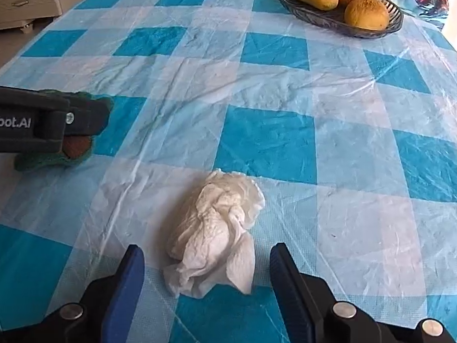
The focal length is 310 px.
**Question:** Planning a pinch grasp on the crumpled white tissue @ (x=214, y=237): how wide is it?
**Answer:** Approx. 3.3cm

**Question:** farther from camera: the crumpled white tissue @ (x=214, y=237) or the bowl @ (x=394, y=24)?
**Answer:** The bowl

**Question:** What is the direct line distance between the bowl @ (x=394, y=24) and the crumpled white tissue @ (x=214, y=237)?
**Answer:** Approx. 28.8cm

